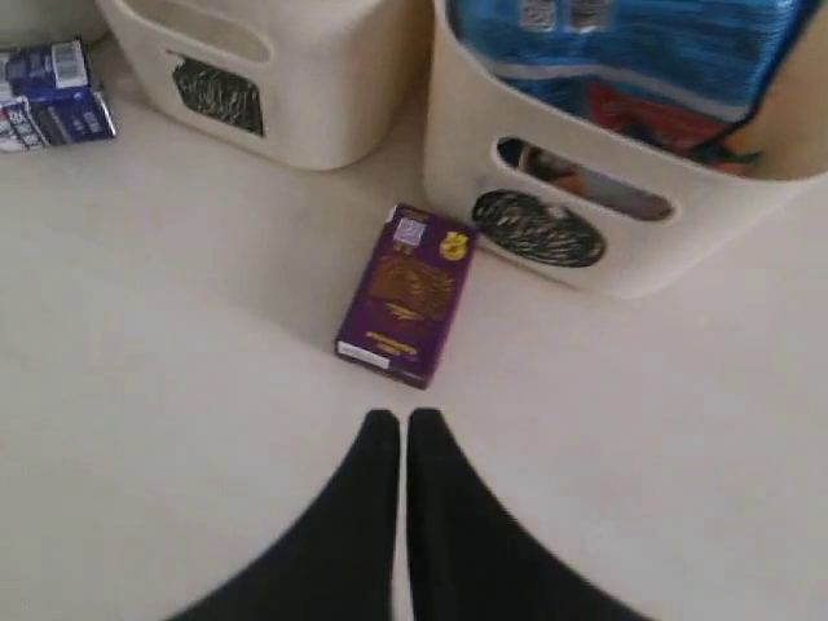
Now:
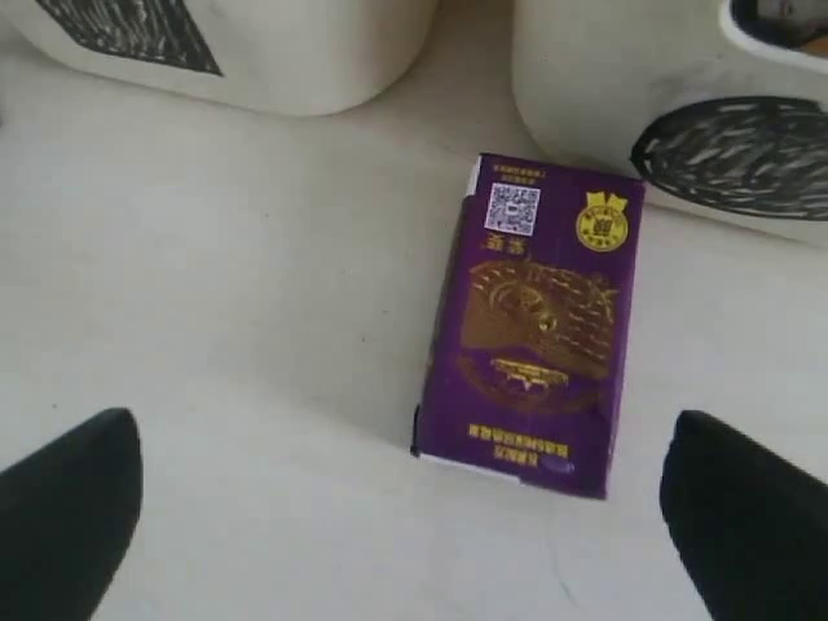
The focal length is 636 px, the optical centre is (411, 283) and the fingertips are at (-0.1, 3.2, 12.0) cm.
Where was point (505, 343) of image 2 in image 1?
[392, 296]
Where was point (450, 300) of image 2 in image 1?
[369, 271]
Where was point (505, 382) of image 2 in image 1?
[389, 314]
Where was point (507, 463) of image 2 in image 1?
[384, 352]
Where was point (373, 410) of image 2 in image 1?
[315, 334]
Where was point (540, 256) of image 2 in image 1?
[419, 257]
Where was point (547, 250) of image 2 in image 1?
[424, 255]
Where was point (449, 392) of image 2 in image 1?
[360, 314]
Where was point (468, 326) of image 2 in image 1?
[376, 285]
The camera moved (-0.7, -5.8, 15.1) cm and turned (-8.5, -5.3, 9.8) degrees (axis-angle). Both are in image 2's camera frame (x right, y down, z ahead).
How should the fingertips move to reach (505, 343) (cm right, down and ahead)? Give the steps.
Match in image 1: (392, 296)
Lens distortion: small
Corrected for the turn = (392, 296) rotated by (8.5, 5.3, -9.8) degrees = (445, 200)
Parallax in y = 200 - 343 = -143 px
Pixels from centre = 200 - 283 = -83 px
Depth = (focal length · move down - pixels from centre · move ahead) / parallax = (636 · (-5.8) - (-83) · 15.1) / (-143) = (-3688.8 - (-1253.3)) / (-143) = -2435.5 / (-143) = 17.0 cm
Right of the camera = (x - centre x) · depth / focal length = (505 - 411) · 17.0 / 636 = 2.5 cm
Down from the camera = (y - centre y) · depth / focal length = (343 - 283) · 17.0 / 636 = 1.6 cm
Offset = (right, down, depth) - fingertips = (2.5, 1.6, 17.0) - (-0.1, 3.2, 12.0) = (2.6, -1.6, 5.0) cm
If I closed now, would that point be between the fingertips? no
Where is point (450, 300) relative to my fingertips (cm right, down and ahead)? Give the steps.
Match in image 1: (369, 271)
Lens distortion: small
Corrected for the turn = (369, 271) rotated by (8.5, 5.3, -9.8) degrees = (418, 179)
Parallax in y = 179 - 300 = -121 px
Pixels from centre = 179 - 283 = -104 px
Depth = (focal length · move down - pixels from centre · move ahead) / parallax = (636 · (-5.8) - (-104) · 15.1) / (-121) = (-3688.8 - (-1570.4)) / (-121) = -2118.4 / (-121) = 17.5 cm
Right of the camera = (x - centre x) · depth / focal length = (450 - 411) · 17.5 / 636 = 1.1 cm
Down from the camera = (y - centre y) · depth / focal length = (300 - 283) · 17.5 / 636 = 0.5 cm
Offset = (right, down, depth) - fingertips = (1.1, 0.5, 17.5) - (-0.1, 3.2, 12.0) = (1.2, -2.7, 5.5) cm
If I closed now, would that point be between the fingertips? no
